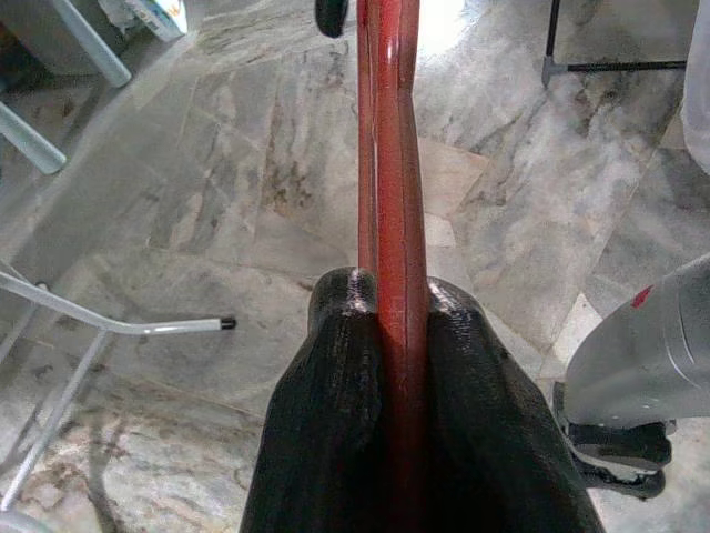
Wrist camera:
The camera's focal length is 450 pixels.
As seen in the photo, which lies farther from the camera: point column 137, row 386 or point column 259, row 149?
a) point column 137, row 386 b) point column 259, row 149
b) point column 259, row 149
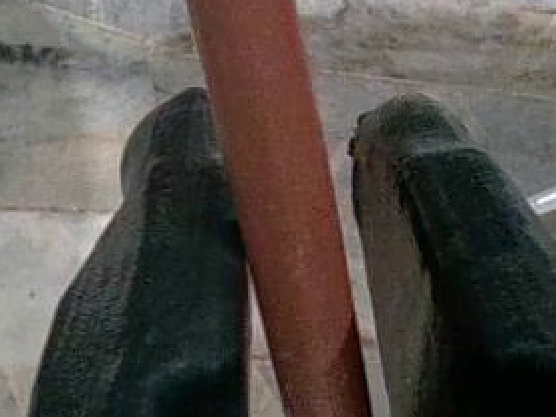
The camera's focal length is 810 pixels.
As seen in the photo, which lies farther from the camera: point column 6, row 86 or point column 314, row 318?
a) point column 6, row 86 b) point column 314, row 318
a) point column 6, row 86
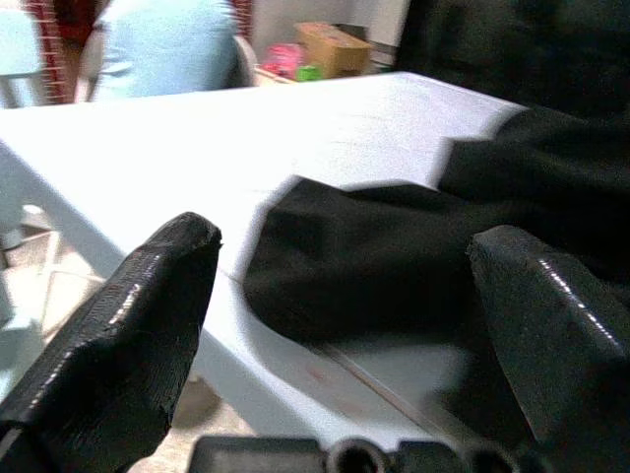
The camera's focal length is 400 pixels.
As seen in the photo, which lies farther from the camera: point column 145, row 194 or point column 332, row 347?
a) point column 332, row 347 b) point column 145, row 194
b) point column 145, row 194
